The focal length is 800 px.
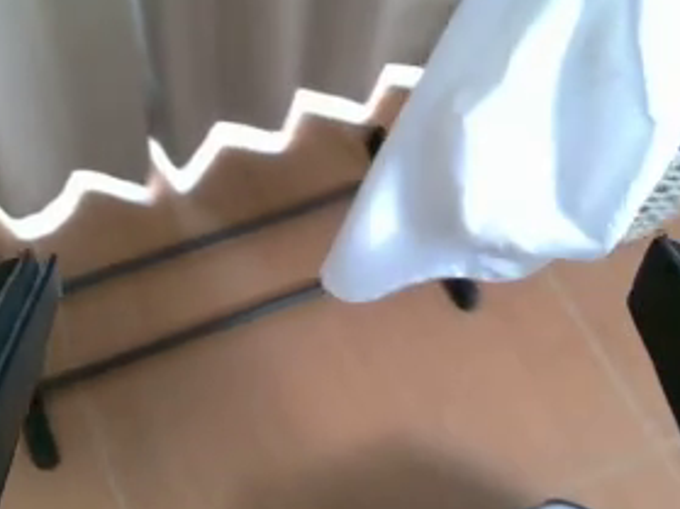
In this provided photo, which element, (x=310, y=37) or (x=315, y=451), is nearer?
(x=315, y=451)

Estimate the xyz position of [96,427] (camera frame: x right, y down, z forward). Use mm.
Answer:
(-384, 272, 1222)

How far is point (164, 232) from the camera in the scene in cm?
141.6

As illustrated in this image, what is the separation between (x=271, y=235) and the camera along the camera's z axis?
1.440 m

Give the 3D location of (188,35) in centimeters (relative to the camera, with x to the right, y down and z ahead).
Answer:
(-23.0, -33.1, 122.2)

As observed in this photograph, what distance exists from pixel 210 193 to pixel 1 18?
0.512m

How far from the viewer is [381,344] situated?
1349mm

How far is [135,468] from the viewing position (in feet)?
3.920

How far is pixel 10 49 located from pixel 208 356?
0.552 m

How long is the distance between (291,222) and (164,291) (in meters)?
0.262

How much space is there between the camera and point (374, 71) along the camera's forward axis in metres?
1.497

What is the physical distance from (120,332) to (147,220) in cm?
22.6

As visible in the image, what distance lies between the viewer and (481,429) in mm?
1289

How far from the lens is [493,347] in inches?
53.79

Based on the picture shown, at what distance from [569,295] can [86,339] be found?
32.82 inches

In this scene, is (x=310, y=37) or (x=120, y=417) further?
(x=310, y=37)

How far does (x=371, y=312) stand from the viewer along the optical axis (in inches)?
54.10

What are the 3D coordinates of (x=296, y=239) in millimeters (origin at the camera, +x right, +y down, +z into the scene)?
(-81, -25, 1438)

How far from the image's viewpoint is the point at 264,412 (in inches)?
49.80

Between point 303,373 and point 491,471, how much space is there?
1.099ft

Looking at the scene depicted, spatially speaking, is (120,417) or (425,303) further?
(425,303)
